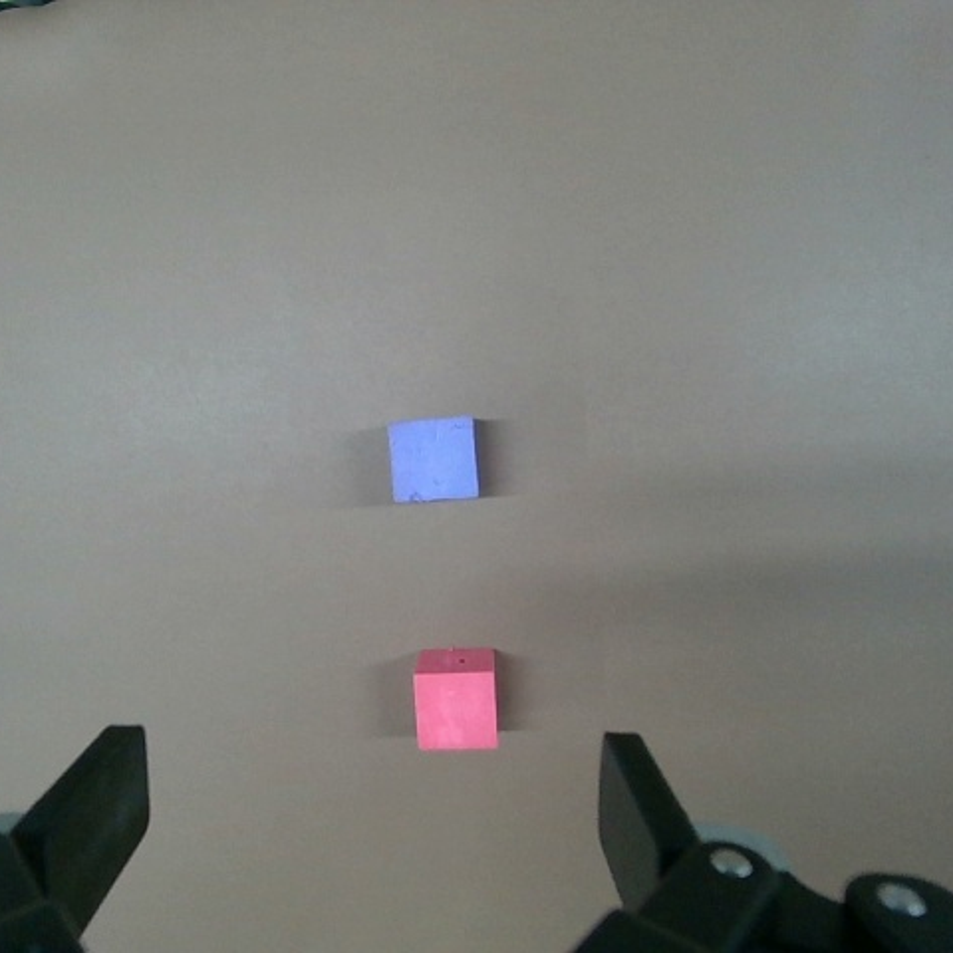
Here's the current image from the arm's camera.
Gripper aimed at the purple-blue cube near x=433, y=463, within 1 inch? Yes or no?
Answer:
no
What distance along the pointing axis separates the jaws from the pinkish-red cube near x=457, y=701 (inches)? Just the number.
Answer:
15.7
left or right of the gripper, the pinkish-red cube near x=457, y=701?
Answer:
right
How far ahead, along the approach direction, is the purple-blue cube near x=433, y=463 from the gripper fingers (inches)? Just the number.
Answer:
15.8
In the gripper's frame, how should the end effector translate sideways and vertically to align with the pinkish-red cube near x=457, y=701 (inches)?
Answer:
right: 1.4, then down: 5.3
